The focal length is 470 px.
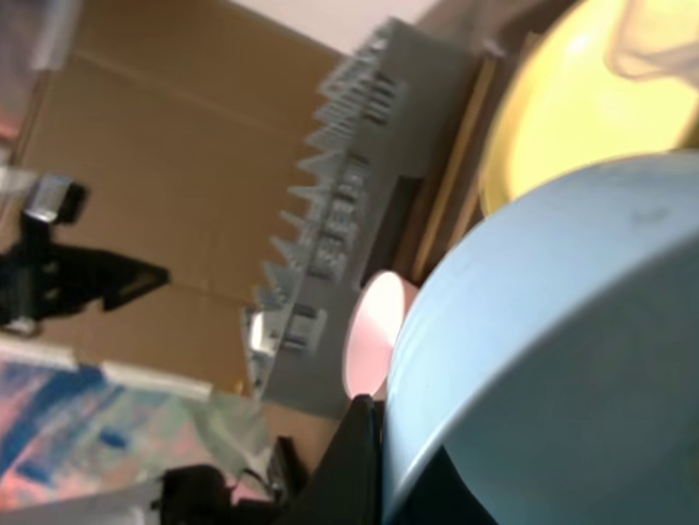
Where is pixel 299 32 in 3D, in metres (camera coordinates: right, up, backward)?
(-0.110, 0.509, -1.049)

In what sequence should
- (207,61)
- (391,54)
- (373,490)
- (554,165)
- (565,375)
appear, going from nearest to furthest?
(373,490) < (565,375) < (554,165) < (391,54) < (207,61)

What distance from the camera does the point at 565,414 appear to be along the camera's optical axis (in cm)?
13.0

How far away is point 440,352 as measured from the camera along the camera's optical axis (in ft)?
0.244

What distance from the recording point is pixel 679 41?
142 mm

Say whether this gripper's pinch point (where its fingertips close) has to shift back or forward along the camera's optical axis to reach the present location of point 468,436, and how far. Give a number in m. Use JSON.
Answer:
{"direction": "forward", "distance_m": 0.029}

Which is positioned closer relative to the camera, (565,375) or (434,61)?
(565,375)

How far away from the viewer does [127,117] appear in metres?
0.991

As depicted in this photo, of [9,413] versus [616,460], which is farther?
[9,413]

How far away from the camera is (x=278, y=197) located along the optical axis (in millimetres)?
1063

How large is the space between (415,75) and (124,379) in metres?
0.892

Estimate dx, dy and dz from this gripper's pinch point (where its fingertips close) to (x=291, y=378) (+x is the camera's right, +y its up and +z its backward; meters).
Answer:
(-0.072, -0.102, -0.467)

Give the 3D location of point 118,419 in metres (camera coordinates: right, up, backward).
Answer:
(-0.504, -0.343, -1.060)

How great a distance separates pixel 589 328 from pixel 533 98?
0.995ft

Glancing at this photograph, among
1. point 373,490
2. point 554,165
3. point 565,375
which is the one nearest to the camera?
point 373,490

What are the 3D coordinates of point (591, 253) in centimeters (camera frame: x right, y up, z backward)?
(3.3, 0.1, -6.2)

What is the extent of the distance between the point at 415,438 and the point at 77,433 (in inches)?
47.04

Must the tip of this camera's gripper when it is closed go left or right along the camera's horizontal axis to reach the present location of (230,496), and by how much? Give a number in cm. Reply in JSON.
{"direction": "left", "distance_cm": 14.3}

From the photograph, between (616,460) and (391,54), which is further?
(391,54)

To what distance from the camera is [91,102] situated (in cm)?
97.5

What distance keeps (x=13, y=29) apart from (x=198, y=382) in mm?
857

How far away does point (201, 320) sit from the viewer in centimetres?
105.2

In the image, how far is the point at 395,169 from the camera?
21.70 inches

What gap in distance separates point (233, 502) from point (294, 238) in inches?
23.36

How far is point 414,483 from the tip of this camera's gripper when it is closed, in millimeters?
34

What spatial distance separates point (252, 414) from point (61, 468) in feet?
1.335

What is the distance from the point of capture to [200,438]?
1097mm
